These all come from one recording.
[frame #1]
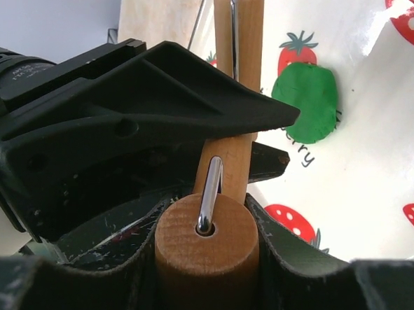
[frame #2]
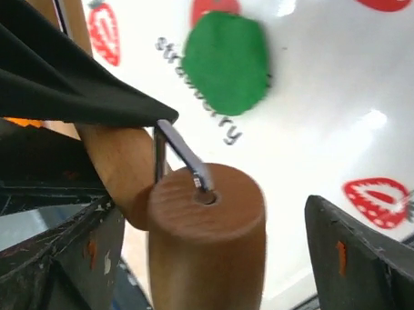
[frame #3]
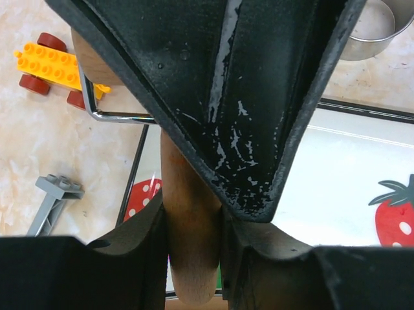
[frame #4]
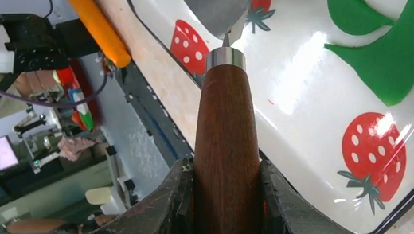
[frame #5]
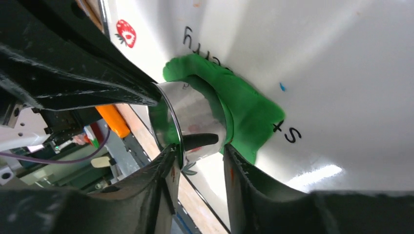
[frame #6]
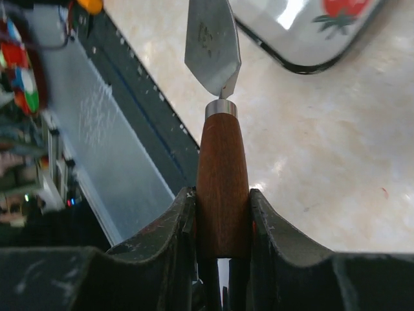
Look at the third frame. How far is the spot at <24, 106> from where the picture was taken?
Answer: Maybe 307 millimetres.
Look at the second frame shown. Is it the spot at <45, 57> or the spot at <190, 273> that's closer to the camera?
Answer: Closer: the spot at <190, 273>
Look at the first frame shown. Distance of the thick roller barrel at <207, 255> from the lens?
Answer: Somewhere near 81 millimetres.
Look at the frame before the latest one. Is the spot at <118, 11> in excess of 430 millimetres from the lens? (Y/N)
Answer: N.
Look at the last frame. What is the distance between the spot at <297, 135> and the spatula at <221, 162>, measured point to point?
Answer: My estimate is 154 millimetres.
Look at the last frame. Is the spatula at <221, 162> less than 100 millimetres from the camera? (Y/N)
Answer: N.
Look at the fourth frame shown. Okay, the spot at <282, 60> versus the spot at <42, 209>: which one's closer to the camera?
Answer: The spot at <282, 60> is closer.
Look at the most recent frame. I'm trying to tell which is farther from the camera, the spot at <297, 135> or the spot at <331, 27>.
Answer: The spot at <297, 135>, by depth.
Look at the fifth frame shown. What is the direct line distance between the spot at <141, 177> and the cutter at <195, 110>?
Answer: Looks like 64 millimetres.
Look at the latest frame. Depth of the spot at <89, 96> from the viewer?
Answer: Estimated at 627 millimetres.
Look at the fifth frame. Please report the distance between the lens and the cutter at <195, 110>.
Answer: The depth is 139 millimetres.
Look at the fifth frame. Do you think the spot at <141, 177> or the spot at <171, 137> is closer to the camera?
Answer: The spot at <141, 177>, it seems.
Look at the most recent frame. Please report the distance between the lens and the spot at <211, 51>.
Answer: Close to 201 millimetres.
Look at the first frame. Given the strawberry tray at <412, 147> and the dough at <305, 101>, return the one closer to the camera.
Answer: The strawberry tray is closest.
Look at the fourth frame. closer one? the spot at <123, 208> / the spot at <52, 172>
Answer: The spot at <123, 208> is closest.
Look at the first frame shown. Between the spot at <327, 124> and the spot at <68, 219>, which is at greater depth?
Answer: The spot at <327, 124> is further.
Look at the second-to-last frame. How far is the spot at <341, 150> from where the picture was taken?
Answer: 101 millimetres or so.
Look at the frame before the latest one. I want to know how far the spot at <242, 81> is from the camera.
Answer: Roughly 131 millimetres.
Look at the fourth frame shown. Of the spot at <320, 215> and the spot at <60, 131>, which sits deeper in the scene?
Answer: I'd go with the spot at <60, 131>.
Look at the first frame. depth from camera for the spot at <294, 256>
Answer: Maybe 73 millimetres.
